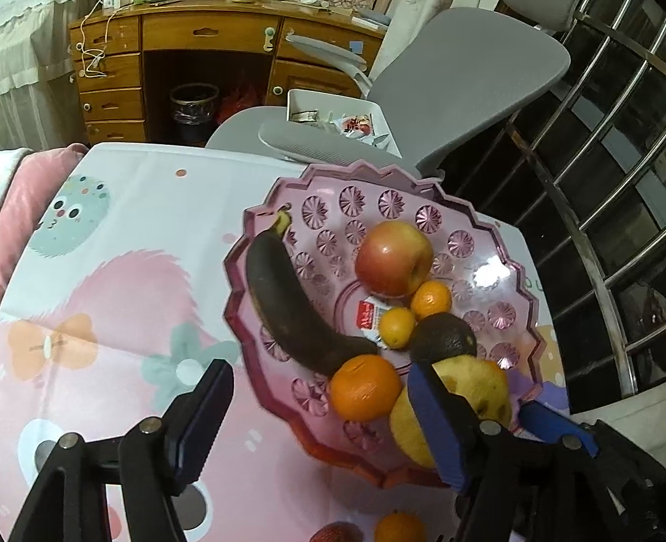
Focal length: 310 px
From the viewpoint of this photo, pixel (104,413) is 16.3 cm away.
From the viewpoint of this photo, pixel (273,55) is 83.0 cm away.
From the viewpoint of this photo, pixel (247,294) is 18.1 cm away.
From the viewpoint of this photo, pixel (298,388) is 17.2 cm away.
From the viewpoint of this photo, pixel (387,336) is 24.3 cm away.
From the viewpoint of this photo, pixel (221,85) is 121.9 cm away.
